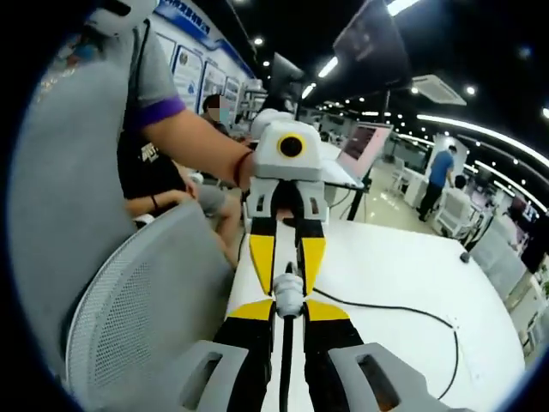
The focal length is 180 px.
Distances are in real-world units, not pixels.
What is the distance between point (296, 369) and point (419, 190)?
3.877 meters

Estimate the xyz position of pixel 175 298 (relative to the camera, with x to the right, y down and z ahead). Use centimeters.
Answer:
(-16.2, 12.7, 22.0)

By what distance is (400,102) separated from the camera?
3285mm

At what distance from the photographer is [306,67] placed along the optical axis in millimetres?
3162

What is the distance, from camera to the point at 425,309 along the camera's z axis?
318mm

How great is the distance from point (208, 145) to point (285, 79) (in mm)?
1168

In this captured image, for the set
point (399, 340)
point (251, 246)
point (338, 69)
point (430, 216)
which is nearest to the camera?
point (251, 246)

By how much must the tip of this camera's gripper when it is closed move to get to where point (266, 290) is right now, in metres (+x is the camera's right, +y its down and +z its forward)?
(-0.016, -0.005, 0.002)

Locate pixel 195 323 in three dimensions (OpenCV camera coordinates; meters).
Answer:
(-0.142, 0.178, 0.233)

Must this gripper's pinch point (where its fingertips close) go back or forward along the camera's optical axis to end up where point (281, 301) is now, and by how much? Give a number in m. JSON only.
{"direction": "back", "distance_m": 0.019}

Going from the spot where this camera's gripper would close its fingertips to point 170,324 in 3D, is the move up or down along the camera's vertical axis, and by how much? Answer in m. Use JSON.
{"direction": "down", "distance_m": 0.101}

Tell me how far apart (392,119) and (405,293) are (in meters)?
6.128

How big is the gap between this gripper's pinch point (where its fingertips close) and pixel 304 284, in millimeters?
17

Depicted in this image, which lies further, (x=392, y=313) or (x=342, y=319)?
(x=392, y=313)

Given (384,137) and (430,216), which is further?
(430,216)

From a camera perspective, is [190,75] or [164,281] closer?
[164,281]

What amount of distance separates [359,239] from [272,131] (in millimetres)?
504

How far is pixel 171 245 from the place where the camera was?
23.8 centimetres

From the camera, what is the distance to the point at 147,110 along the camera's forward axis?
216 mm

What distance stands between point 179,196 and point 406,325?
0.979 m

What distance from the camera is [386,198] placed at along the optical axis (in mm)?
3309

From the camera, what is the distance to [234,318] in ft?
0.253

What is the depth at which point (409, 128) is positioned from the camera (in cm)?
435.9

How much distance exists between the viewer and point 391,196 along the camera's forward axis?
136.49 inches

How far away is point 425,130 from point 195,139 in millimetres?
6466

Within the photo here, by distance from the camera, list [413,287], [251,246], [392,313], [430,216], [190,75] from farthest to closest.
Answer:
[430,216] → [190,75] → [413,287] → [392,313] → [251,246]

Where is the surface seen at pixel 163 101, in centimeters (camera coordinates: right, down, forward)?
(-21.1, -20.0, 22.5)
